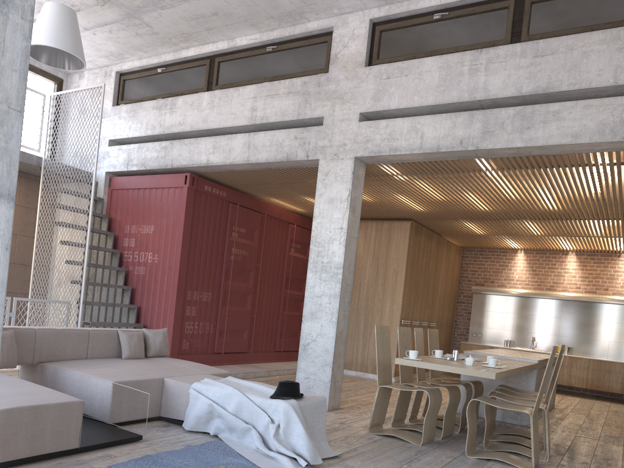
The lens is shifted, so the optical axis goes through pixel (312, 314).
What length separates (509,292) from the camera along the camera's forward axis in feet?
41.6

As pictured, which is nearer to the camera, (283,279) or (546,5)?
(546,5)

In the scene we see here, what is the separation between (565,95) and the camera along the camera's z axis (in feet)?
18.5

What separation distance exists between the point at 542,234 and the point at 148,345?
26.6 ft

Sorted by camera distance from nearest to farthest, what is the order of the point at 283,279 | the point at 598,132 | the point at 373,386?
the point at 598,132
the point at 373,386
the point at 283,279

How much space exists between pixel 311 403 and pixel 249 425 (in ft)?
1.95

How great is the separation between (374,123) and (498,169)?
64.7 inches

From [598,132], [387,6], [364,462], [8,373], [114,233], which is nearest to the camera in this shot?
[364,462]

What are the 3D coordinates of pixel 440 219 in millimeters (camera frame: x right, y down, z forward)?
(2496, -1848, 10349)

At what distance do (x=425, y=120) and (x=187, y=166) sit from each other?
381cm

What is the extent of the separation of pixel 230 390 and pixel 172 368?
4.23 ft

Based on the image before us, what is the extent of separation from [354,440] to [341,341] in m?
1.76

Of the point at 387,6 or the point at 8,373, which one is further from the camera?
the point at 8,373

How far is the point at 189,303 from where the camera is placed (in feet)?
28.5

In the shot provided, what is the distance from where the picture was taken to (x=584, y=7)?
18.3 ft

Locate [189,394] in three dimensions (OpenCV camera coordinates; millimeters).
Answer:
(-1177, 771, 5147)

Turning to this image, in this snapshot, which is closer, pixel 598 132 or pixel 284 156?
pixel 598 132

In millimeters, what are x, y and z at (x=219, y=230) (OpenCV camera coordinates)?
(-1580, -1446, 9144)

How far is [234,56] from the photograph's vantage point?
26.1ft

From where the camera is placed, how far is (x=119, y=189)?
9228 millimetres

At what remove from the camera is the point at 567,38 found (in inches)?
218

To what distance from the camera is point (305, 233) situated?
1140 centimetres

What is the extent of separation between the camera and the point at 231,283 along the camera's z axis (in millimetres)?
9494
